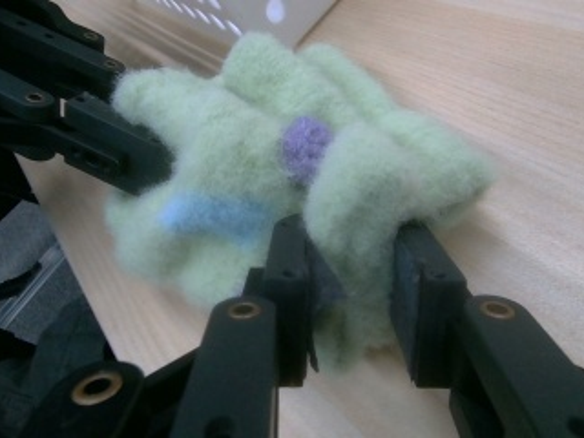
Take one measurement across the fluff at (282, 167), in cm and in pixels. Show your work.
Physical size ≈ 8.7 cm
Edge pixels: (197, 303), (349, 61)
Apparent size = √((349 − 197)² + (303 − 61)²) = 286 px
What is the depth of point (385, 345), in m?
0.096
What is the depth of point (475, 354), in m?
0.062
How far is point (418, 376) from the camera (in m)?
0.074
